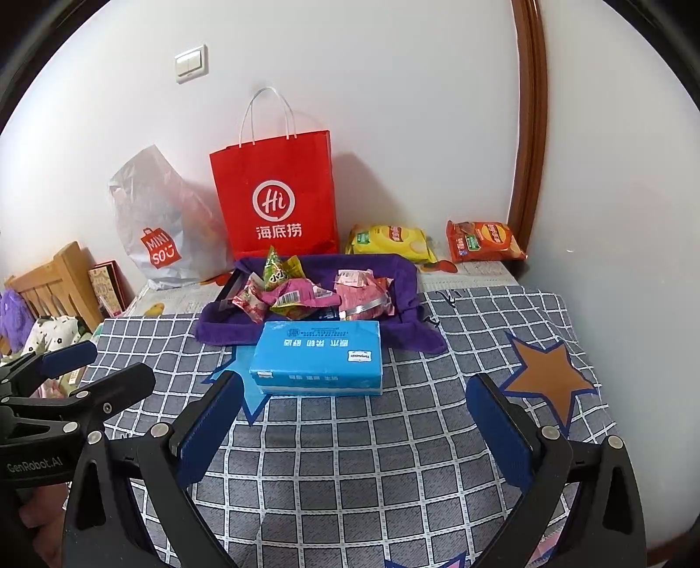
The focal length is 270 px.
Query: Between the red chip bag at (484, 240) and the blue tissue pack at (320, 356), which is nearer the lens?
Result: The blue tissue pack
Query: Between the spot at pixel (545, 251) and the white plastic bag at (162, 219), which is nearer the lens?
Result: The white plastic bag at (162, 219)
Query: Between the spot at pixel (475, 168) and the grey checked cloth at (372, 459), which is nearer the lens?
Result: The grey checked cloth at (372, 459)
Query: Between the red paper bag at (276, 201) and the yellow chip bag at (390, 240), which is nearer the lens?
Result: The red paper bag
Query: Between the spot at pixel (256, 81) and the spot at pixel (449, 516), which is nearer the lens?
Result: The spot at pixel (449, 516)
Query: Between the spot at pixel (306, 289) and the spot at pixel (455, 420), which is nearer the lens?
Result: The spot at pixel (455, 420)
